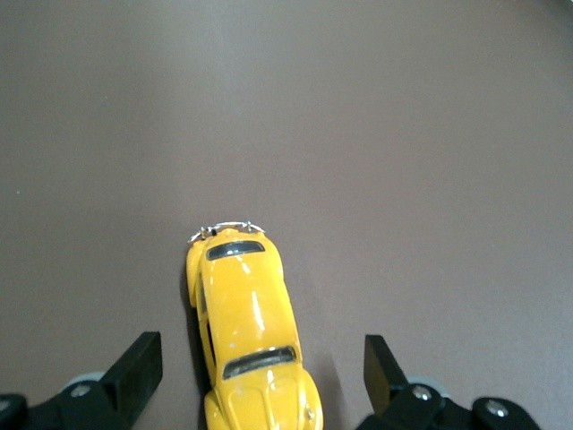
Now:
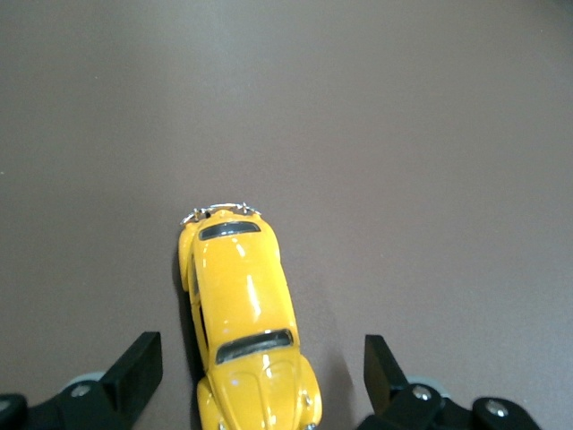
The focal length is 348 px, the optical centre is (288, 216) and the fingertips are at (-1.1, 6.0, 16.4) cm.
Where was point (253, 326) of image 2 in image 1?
[258, 343]
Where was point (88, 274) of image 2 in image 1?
[100, 290]
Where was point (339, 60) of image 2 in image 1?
[341, 76]
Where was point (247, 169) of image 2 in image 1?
[251, 187]
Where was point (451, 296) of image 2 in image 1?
[449, 310]
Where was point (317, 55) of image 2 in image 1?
[319, 72]
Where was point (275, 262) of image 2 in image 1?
[278, 280]
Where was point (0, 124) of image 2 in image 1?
[14, 143]
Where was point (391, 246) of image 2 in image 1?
[391, 261]
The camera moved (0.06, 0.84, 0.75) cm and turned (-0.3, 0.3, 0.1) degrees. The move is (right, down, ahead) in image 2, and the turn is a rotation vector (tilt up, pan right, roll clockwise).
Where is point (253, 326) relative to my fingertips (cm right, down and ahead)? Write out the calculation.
Same point in image 1: (258, 343)
Lens distortion: small
With the camera's turn undone = (258, 343) rotated by (0.3, -0.3, -0.1) degrees = (256, 341)
Disparity in y = 341 - 326 = 15 px
Pixels from centre = 341 - 216 = 125 px
Depth = (focal length * move down - pixels from centre * move ahead) / disparity = (348 * 0.84 - 125 * 0.75) / 15 = (292.32 - 93.75) / 15 = 198.57 / 15 = 13.2 cm
Right of the camera = (x - centre x) * depth / focal length = (253 - 288) * 13.2 / 348 = -1.3 cm
Down from the camera = (y - centre y) * depth / focal length = (326 - 216) * 13.2 / 348 = 4.2 cm
Offset = (right, down, depth) - fingertips = (-1.3, 4.2, 13.2) - (-1.1, 6.0, 16.4) = (-0.2, -1.8, -3.2) cm
Would closing now pinch that exact spot? no
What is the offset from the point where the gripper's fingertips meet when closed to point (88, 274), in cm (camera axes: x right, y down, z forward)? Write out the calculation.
Same point in image 1: (100, 290)
Lens distortion: small
With the camera's turn undone = (100, 290) rotated by (0.3, -0.3, -0.1) degrees = (98, 289)
Disparity in y = 289 - 274 = 15 px
Pixels from centre = 289 - 216 = 73 px
Depth = (focal length * move down - pixels from centre * move ahead) / disparity = (348 * 0.84 - 73 * 0.75) / 15 = (292.32 - 54.75) / 15 = 237.57 / 15 = 15.8 cm
Right of the camera = (x - centre x) * depth / focal length = (88 - 288) * 15.8 / 348 = -9.1 cm
Down from the camera = (y - centre y) * depth / focal length = (274 - 216) * 15.8 / 348 = 2.6 cm
Offset = (right, down, depth) - fingertips = (-9.1, 2.6, 15.8) - (-1.1, 6.0, 16.4) = (-8.0, -3.4, -0.6) cm
Would closing now pinch that exact spot? no
